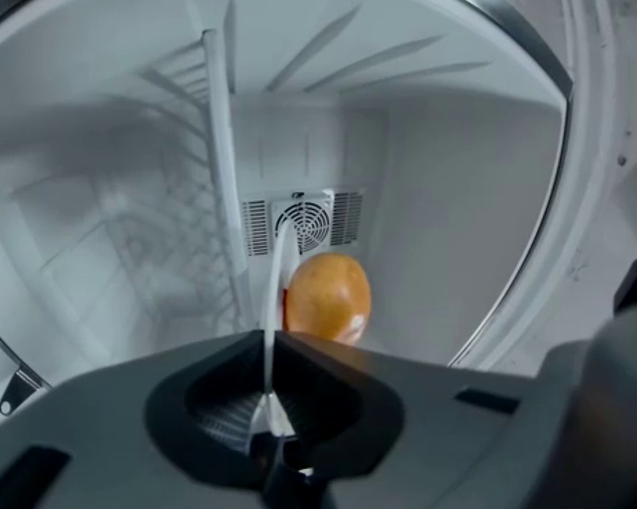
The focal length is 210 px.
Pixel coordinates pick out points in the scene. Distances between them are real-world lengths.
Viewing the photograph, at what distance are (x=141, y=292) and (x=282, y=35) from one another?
344 mm

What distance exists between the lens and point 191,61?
62 mm

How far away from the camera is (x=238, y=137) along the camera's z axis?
205 millimetres

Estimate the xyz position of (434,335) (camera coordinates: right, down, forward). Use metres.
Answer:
(0.157, 0.108, 0.268)

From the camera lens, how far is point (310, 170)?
0.851 ft

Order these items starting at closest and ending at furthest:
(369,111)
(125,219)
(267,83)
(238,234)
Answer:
(238,234) → (267,83) → (125,219) → (369,111)

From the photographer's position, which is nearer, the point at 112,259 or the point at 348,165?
the point at 112,259

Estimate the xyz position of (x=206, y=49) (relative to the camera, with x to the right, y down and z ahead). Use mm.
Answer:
(-38, -77, 48)

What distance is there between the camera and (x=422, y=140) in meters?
0.226

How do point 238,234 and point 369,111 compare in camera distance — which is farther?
point 369,111

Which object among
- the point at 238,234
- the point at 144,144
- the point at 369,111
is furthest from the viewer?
the point at 369,111

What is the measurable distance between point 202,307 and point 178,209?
0.601ft

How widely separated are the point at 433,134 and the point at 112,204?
1.279ft

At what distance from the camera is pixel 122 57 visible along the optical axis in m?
0.038

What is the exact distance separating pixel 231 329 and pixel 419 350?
298 millimetres

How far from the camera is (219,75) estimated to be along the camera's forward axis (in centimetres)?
5.4

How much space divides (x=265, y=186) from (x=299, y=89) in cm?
12.3

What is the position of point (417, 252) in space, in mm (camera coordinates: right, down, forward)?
(134, -1, 279)

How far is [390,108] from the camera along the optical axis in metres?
0.245

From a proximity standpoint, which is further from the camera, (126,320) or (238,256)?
(126,320)

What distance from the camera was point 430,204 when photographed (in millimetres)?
244

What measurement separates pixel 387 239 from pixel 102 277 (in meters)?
0.389

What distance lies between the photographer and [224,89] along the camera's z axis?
0.058m
